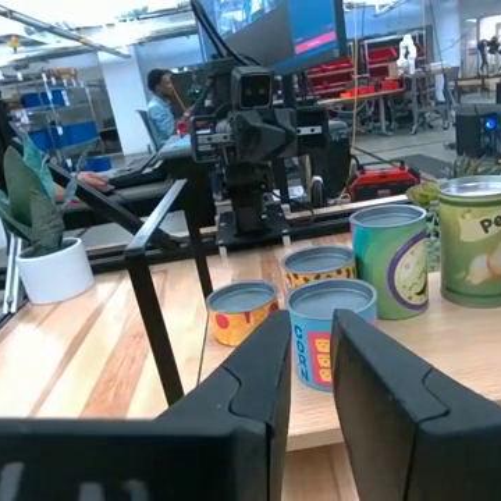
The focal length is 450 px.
Say how far the tool tip is from the green-labelled can at x=388, y=227. Measure in cm. Just the number.
Answer: 27.6
